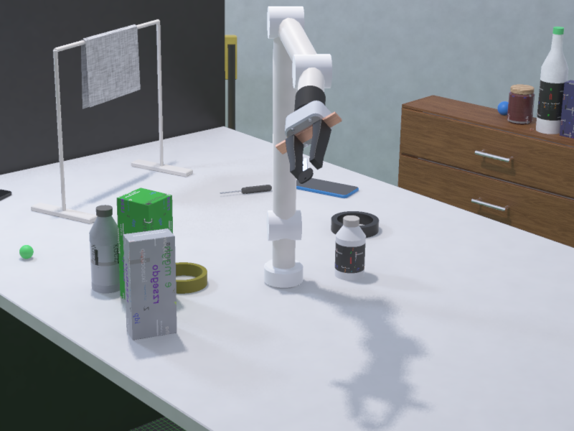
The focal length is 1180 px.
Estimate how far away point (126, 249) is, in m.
1.94
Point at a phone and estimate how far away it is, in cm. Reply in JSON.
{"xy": [327, 188], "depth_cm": 270.2}
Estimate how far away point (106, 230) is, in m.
2.12
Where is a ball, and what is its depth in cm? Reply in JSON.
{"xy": [26, 251], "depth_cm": 228.8}
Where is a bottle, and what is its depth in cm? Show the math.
Pixel: (350, 250)
Edges: (349, 280), (351, 215)
Size in the image = sqrt((351 - 349)**2 + (280 - 215)**2) = 65 px
True size ~ 12.3 cm
Distance = focal length * true size / size in the image = 1180 * 12.3 / 65 = 223.3 cm
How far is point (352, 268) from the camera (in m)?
2.22
